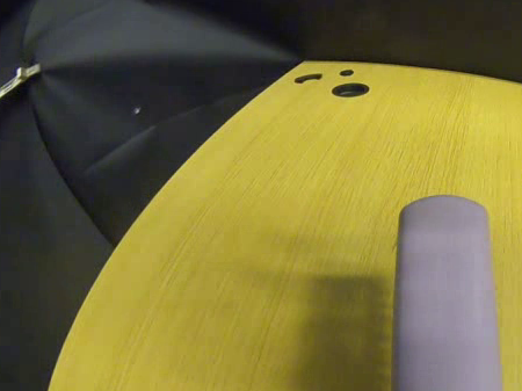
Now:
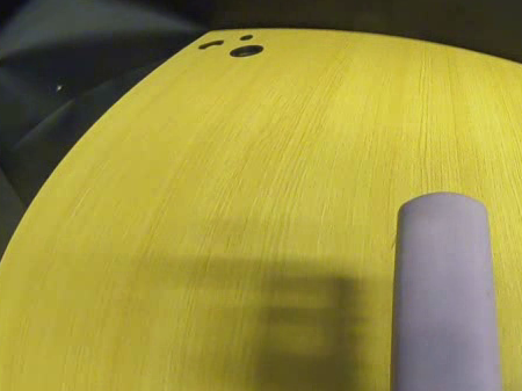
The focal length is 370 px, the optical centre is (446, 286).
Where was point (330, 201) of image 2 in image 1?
hidden
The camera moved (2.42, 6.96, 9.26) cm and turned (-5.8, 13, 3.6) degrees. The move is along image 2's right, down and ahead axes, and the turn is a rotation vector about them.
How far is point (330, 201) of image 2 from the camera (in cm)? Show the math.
Match in image 1: hidden, so can't triangulate
Estimated depth ~ 30.6 cm
